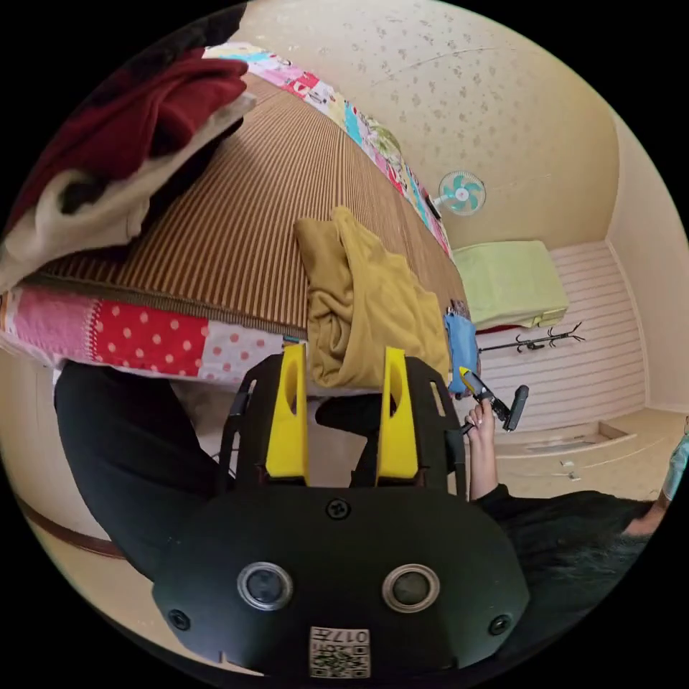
As seen in the photo, which lies farther from the camera: the spot at pixel <461, 186> or the spot at pixel <447, 210>?
A: the spot at pixel <447, 210> B: the spot at pixel <461, 186>
Answer: A
Who's farther from the camera here, the spot at pixel <271, 461> or the spot at pixel <231, 354>?
A: the spot at pixel <271, 461> B: the spot at pixel <231, 354>
Answer: B
What depth does the camera see the spot at pixel <451, 321> at?
A: 49.8 cm B: 31.9 cm C: 121.2 cm D: 77.7 cm
Answer: D
Any idea how far the spot at pixel <271, 461> is from the spot at pixel <497, 328>?
A: 268.8 cm B: 188.9 cm
Answer: A
Which is closer: the spot at pixel <497, 328>, the spot at pixel <504, 311>?
A: the spot at pixel <497, 328> B: the spot at pixel <504, 311>
Answer: B
Estimate the true distance between the spot at pixel <504, 311> and the spot at pixel <231, 354>.
A: 231.2 cm B: 118.3 cm C: 60.5 cm D: 31.0 cm
Answer: A
